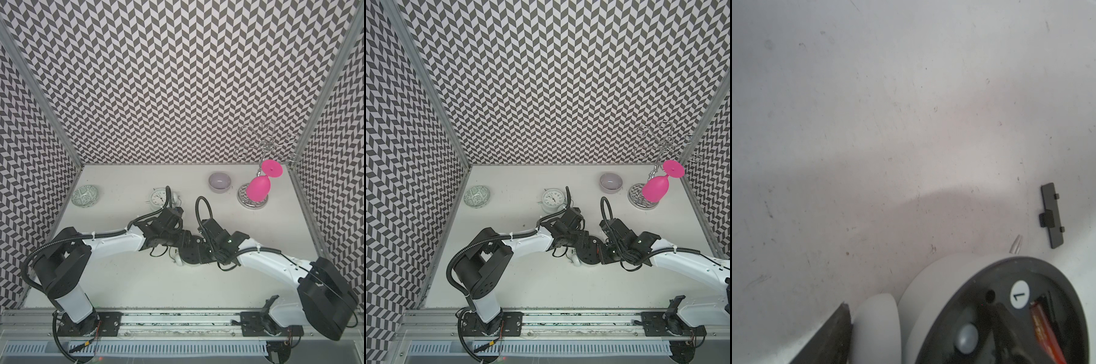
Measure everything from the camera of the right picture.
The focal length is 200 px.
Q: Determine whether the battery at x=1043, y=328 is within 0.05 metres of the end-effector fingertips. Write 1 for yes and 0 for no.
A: 0
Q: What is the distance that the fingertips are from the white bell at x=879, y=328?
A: 1.6 centimetres
